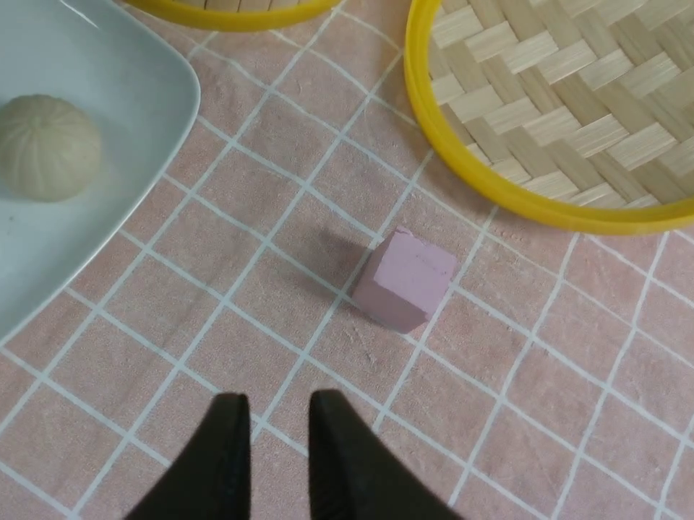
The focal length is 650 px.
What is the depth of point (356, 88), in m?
0.388
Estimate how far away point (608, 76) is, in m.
0.391
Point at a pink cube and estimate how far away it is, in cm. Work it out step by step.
Position in the image: (401, 287)
Endpoints: (381, 322), (426, 243)
Size in the image = √((426 − 381)² + (322 − 243)²) = 91 px
True size ≈ 4.6 cm
Depth = focal length × true size / size in the image = 650 × 4.6 / 91 = 32.9 cm
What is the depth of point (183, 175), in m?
0.350
